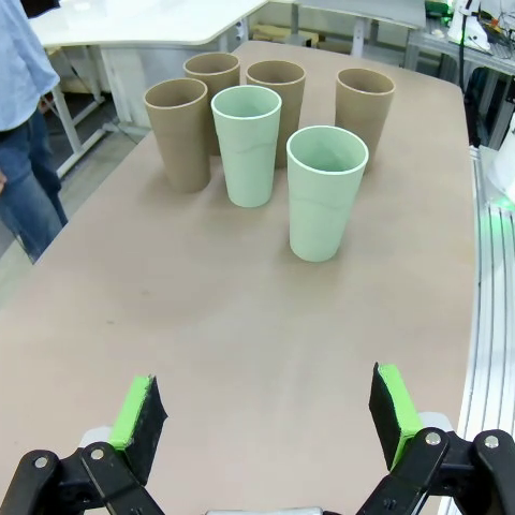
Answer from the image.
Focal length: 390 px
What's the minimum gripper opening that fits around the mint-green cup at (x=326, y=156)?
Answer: Looks like 7.6 centimetres.
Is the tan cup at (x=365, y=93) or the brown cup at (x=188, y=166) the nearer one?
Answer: The nearer one is the tan cup.
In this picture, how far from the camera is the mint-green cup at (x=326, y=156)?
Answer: 44.2 centimetres from the camera.
